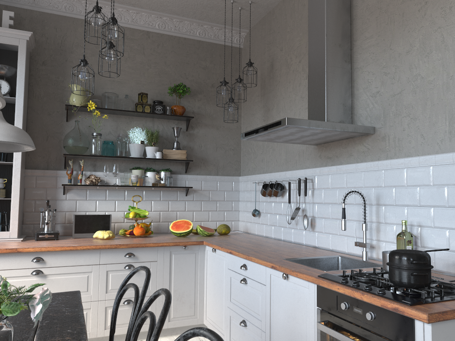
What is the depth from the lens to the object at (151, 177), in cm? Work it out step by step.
Edges: (150, 167), (150, 185)
Physical span parallel to the image plane ≈ 20.4 cm
Apparent span = 185 − 167 = 18 px
Focal length ≈ 390 px
Depth = focal length × physical span ÷ apparent span = 390 × 20.4 ÷ 18 = 442.0 cm
